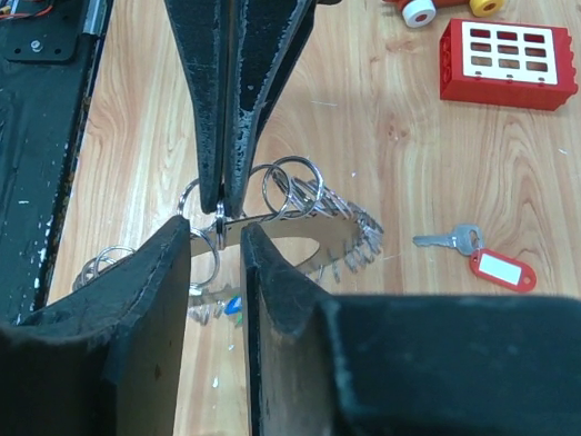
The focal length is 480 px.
Question: If the gripper is at the image centre, which way, right or left, must it move in the image to get away from the red block at column 507, row 61?
Answer: Left

Question: Which of the red-tagged key at column 494, row 267 or the red block at column 507, row 61 would a wiper moving upward from the image's bottom border reach sooner?
Answer: The red-tagged key

Question: Sliding a ruler held flat across the picture from its bottom edge upward, which of the red-tagged key at column 494, row 267 or the red block at column 507, row 61 does the ruler reach first?
Answer: The red-tagged key

